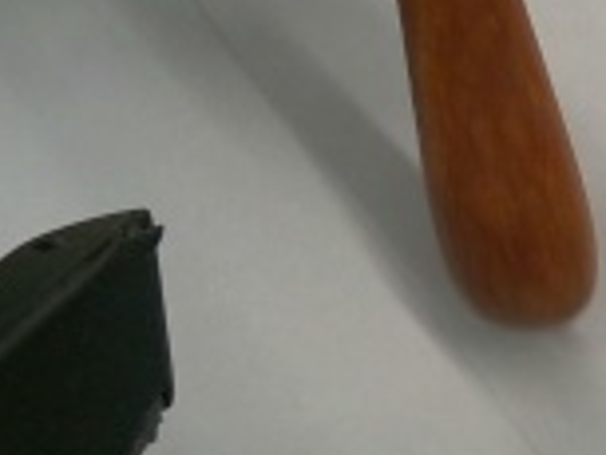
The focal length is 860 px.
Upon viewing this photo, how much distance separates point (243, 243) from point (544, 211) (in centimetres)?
8.3

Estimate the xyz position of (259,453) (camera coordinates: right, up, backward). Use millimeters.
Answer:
(-8, -49, -196)

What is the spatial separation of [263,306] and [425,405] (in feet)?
0.154

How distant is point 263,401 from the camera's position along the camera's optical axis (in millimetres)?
201

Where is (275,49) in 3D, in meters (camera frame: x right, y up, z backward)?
(-0.007, 0.049, -0.245)

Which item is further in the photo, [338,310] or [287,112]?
[287,112]

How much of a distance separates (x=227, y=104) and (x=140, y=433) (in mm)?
160

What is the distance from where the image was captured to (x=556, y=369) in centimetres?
18.1

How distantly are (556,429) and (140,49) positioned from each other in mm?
160

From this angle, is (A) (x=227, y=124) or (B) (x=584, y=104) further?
(A) (x=227, y=124)

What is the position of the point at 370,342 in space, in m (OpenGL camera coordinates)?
(0.016, -0.026, -0.199)

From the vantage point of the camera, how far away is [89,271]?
83 millimetres

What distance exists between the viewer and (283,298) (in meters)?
0.211

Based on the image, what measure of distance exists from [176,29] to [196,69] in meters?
0.017

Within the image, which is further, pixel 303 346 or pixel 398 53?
pixel 398 53

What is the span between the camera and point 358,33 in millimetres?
240

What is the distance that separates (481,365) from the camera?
0.614 feet

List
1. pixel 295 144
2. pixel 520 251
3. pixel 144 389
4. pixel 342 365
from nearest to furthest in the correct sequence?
pixel 144 389 → pixel 520 251 → pixel 342 365 → pixel 295 144

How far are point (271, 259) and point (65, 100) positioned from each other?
8.4cm

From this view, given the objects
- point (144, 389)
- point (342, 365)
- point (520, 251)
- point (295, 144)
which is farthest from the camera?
point (295, 144)

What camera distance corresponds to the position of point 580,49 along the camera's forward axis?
21.4cm

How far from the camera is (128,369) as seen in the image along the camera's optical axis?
0.088 meters

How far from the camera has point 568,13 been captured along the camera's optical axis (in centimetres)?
22.0
